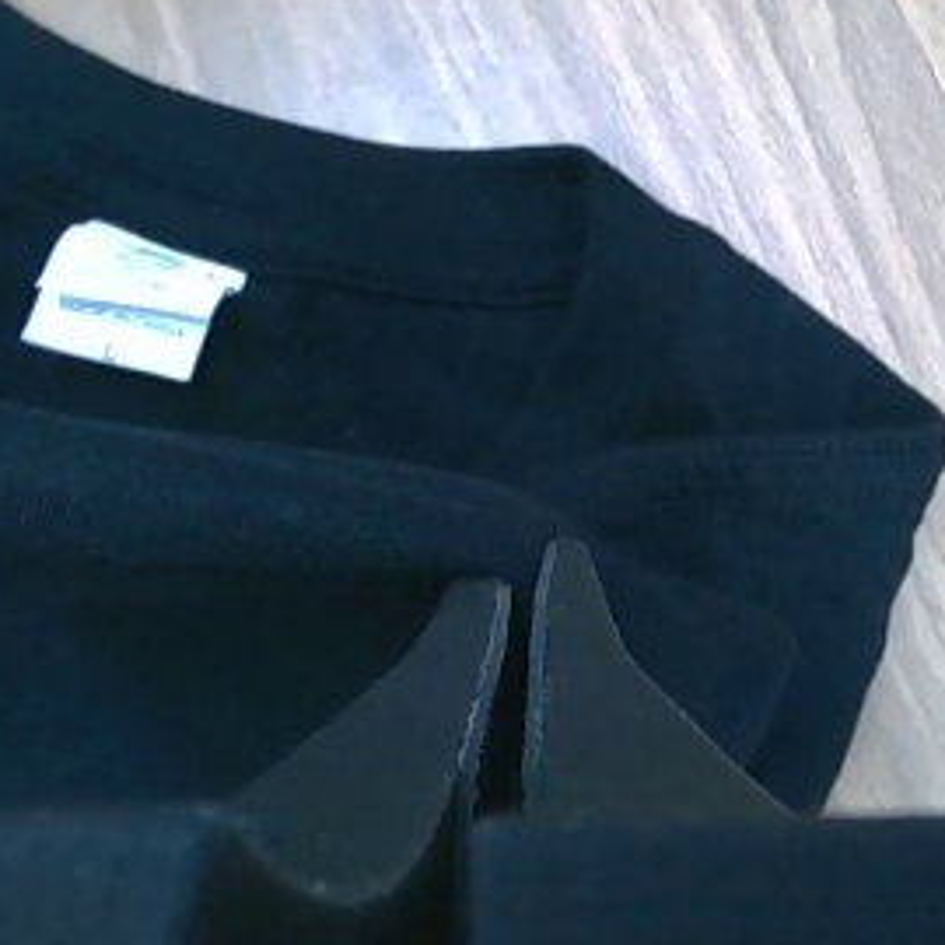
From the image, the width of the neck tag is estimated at two centimetres.
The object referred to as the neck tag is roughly three centimetres long.
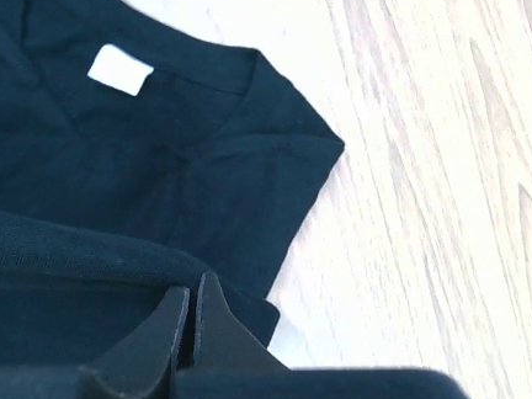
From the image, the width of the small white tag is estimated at two centimetres.
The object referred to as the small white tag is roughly three centimetres long.
